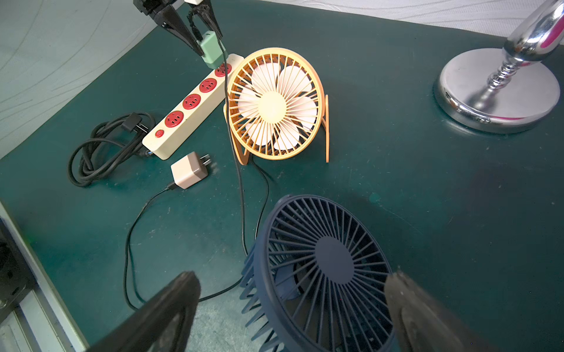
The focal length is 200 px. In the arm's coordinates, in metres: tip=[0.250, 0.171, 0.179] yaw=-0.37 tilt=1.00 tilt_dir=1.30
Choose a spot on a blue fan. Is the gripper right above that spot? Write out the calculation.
Blue fan: at (323, 267)
Spot straight below the gripper: (299, 289)
Gap right in the picture: about 0.018 m
Gap up in the picture: about 0.014 m
Picture right, in the arm's axes = (cos(yaw), sin(yaw)) = (cos(-0.37), sin(-0.37)) = (0.932, -0.362)
Picture up, in the arm's axes = (-sin(yaw), cos(yaw)) = (0.362, 0.932)
Move = gap right * picture right + gap up * picture up = 0.018 * (0.932, -0.362) + 0.014 * (0.362, 0.932) = (0.022, 0.007) m
Goal = tip + move = (0.250, 0.171) + (0.022, 0.007) = (0.272, 0.178) m
Length of the move = sqrt(0.022^2 + 0.007^2) = 0.023 m
Lined up (within 0.02 m)? 0.023 >= 0.02, so no
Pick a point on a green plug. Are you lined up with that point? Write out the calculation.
Green plug: at (212, 50)
Spot straight below the gripper: (299, 289)
Gap right in the picture: about -0.150 m
Gap up in the picture: about 0.354 m
Picture right, in the arm's axes = (cos(yaw), sin(yaw)) = (cos(-0.37), sin(-0.37)) = (0.932, -0.362)
Picture up, in the arm's axes = (-sin(yaw), cos(yaw)) = (0.362, 0.932)
Move = gap right * picture right + gap up * picture up = -0.150 * (0.932, -0.362) + 0.354 * (0.362, 0.932) = (-0.012, 0.384) m
Goal = tip + move = (0.250, 0.171) + (-0.012, 0.384) = (0.238, 0.555) m
Length of the move = sqrt((-0.012)^2 + 0.384^2) = 0.384 m
Lined up (within 0.02 m)? 0.384 >= 0.02, so no
